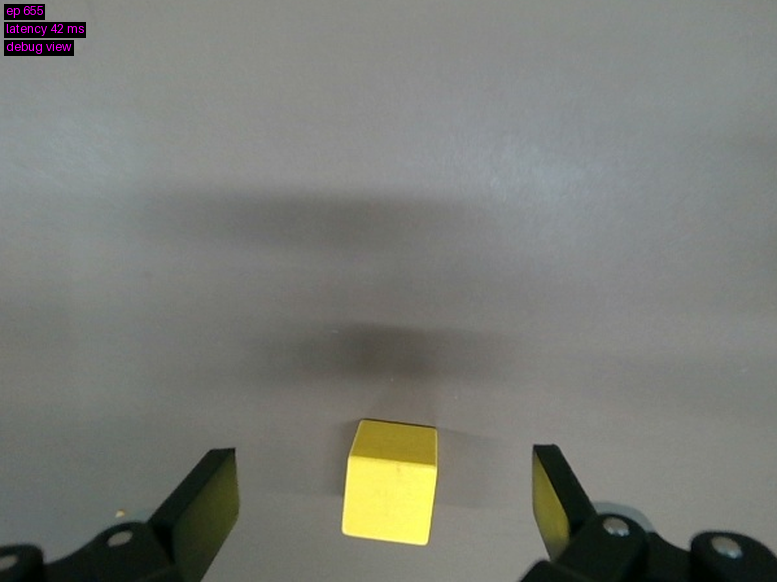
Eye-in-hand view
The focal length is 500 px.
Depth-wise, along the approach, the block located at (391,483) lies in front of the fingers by 106 mm.
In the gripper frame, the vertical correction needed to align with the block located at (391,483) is 69 mm down.
